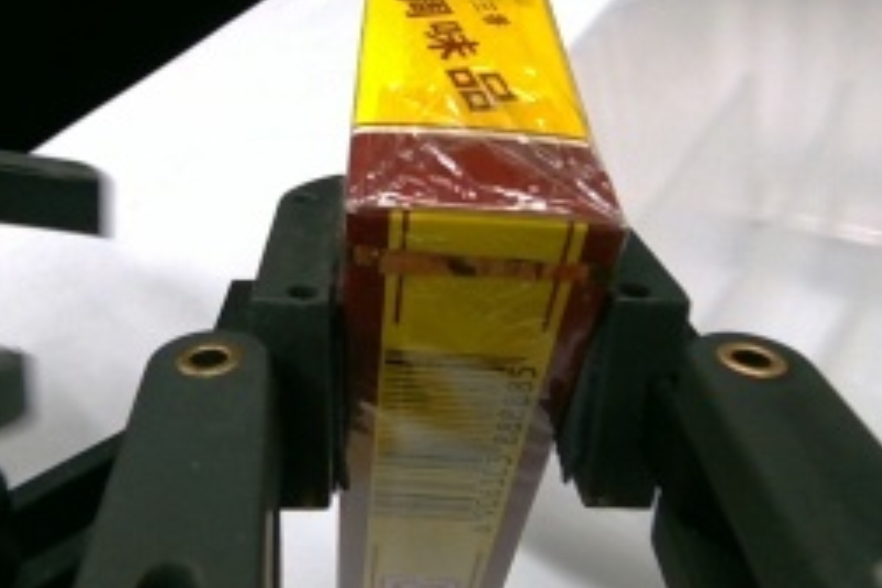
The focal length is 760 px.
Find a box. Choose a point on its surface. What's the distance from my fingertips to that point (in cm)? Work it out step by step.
Where the fingertips would meet: at (429, 268), depth ≈ 11.2 cm
Box: at (488, 229), depth ≈ 7.3 cm
Ahead = object depth - fingertip depth = 7.3 - 11.2 = -3.9 cm
Right of the fingertips ≈ 0.2 cm
Down from the fingertips ≈ -0.7 cm
Straight-line distance = √(ahead² + right² + down²) = √((-3.9)² + 0.2² + (-0.7)²) = 4.0 cm
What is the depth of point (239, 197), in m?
0.405
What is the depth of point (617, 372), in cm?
7.9
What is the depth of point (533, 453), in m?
0.092
